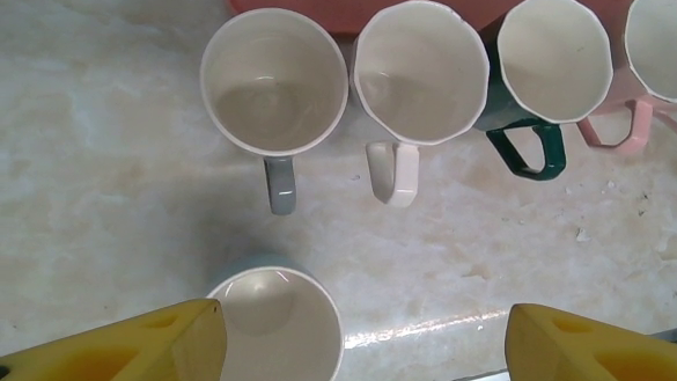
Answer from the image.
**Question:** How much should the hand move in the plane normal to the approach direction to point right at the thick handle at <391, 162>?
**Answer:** Right: 1.5cm; down: 4.8cm

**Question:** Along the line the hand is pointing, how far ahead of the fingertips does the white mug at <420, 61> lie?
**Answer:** About 24.8cm

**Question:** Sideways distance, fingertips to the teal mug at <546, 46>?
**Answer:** Right: 12.5cm

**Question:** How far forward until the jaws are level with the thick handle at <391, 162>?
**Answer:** About 17.0cm

